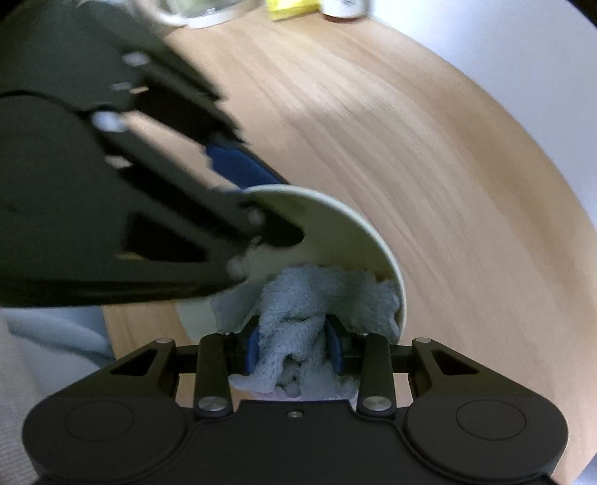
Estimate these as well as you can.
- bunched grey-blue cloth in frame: true
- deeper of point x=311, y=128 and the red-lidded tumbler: can't see any red-lidded tumbler
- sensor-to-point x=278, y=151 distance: 241 millimeters
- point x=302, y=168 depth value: 232 millimeters
